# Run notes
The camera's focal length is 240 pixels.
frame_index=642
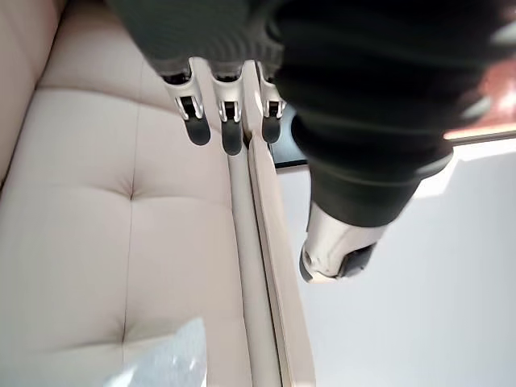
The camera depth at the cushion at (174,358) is 10.8 inches.
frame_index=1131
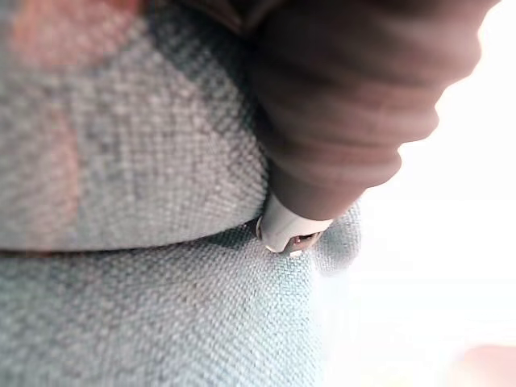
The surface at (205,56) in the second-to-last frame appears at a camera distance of 2.4 inches.
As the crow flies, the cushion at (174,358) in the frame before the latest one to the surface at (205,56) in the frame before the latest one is 12.3 inches.
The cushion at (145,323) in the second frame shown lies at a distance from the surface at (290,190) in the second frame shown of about 2.2 inches.
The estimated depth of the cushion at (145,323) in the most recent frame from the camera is 2.7 inches.
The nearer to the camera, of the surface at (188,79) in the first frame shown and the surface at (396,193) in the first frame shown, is the surface at (396,193) in the first frame shown.
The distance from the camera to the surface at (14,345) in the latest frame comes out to 2.1 inches.
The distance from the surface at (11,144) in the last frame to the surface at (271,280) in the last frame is 3.3 inches.
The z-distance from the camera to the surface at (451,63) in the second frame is 1.9 inches.
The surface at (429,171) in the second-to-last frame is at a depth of 2.2 inches.
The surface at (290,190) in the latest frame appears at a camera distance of 2.8 inches.
